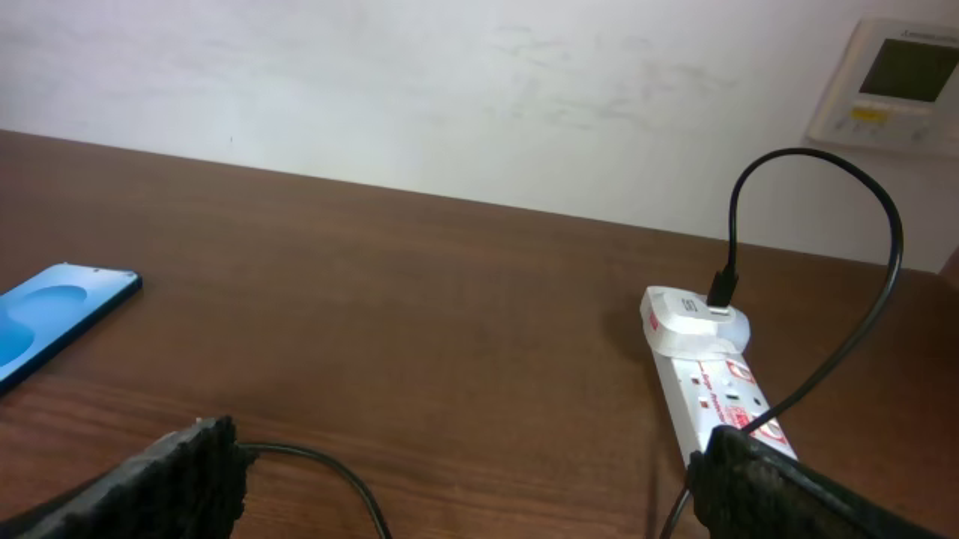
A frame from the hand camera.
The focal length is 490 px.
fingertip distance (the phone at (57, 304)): 15.6 in
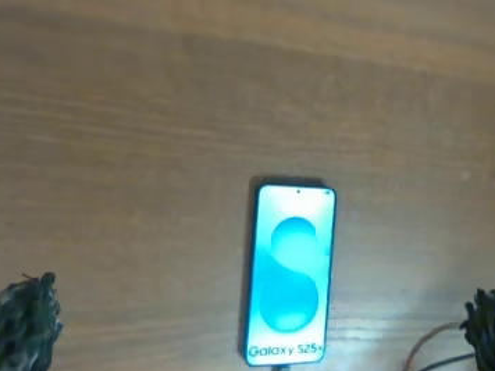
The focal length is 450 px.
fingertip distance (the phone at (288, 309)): 12.5 in
